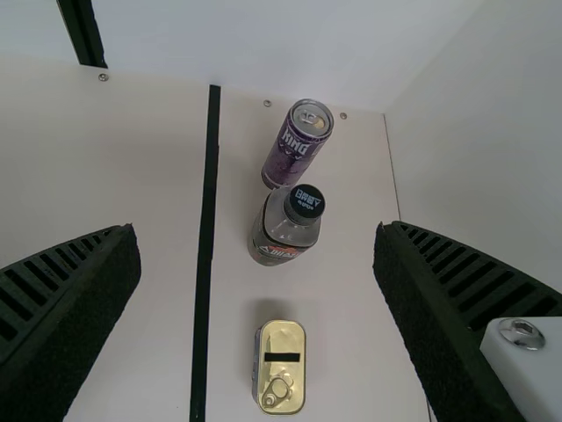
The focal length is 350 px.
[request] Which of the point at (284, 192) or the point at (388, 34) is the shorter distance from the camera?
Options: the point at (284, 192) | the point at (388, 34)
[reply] the point at (284, 192)
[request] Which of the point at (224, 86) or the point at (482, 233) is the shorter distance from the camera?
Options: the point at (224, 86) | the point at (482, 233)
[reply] the point at (482, 233)
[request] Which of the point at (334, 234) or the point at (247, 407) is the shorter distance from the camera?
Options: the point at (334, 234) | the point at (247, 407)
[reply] the point at (247, 407)
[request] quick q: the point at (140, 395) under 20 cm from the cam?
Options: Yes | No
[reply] No
